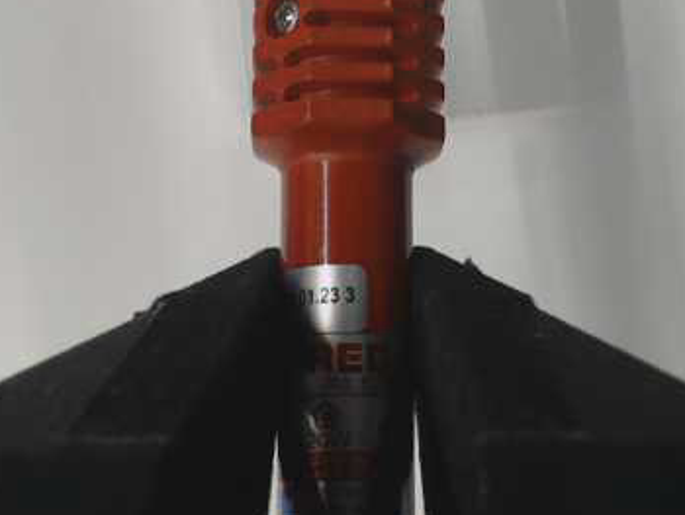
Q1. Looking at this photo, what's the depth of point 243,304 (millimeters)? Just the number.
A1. 125

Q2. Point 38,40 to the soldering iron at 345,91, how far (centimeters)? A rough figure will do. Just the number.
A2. 10

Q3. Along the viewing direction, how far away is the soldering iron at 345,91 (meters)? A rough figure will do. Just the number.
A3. 0.15

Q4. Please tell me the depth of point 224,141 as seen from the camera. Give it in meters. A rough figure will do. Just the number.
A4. 0.23

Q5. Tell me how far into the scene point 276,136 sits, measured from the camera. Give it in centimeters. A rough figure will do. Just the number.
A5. 15

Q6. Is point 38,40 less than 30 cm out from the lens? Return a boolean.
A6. true

